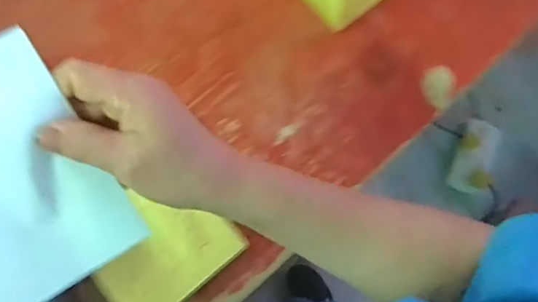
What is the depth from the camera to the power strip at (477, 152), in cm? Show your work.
Edge pixels: (482, 120), (466, 194)
Real size across the line of sight: about 21.1 cm
Size in the image = sqrt((482 - 466)^2 + (194 - 120)^2) = 76 px
Focal length: about 510 px
Depth = focal length * real size / size in the image = 510 * 21.1 / 76 = 141.6 cm
